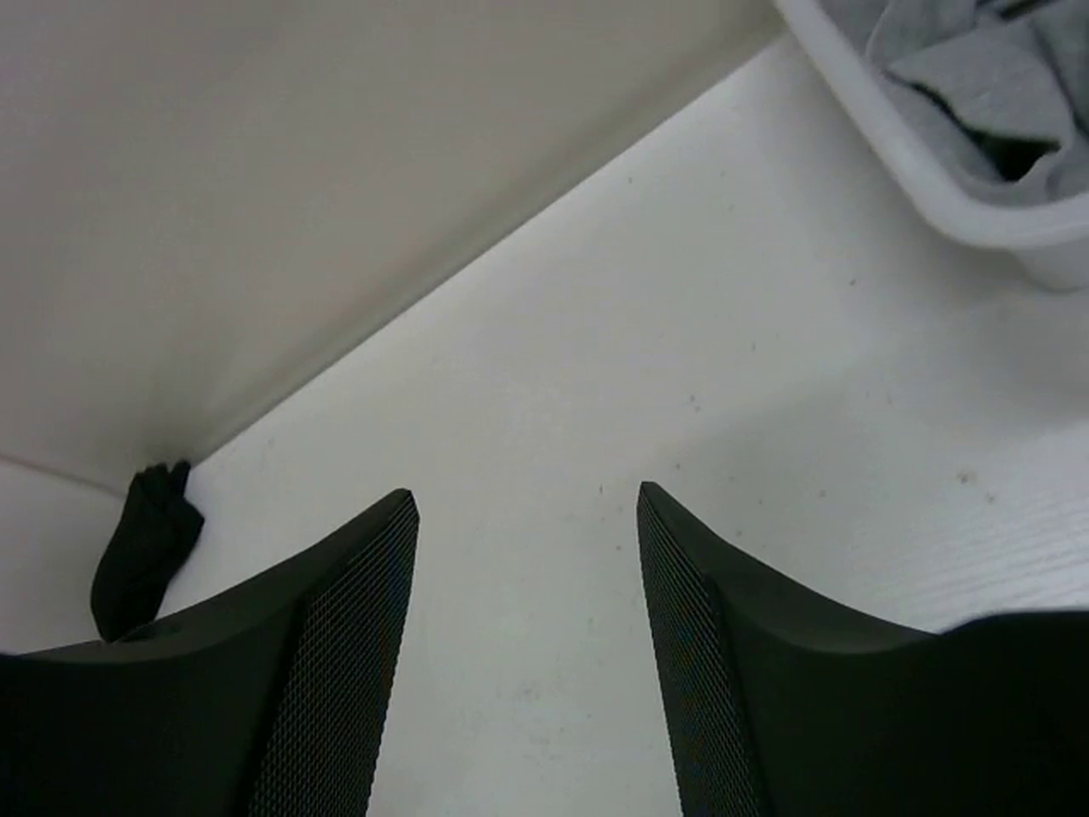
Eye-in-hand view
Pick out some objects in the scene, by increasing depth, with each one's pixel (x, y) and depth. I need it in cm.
- white plastic bin: [1050, 240]; 21.2 cm
- gray cloth: [997, 91]; 26.8 cm
- black cloth: [159, 530]; 73.7 cm

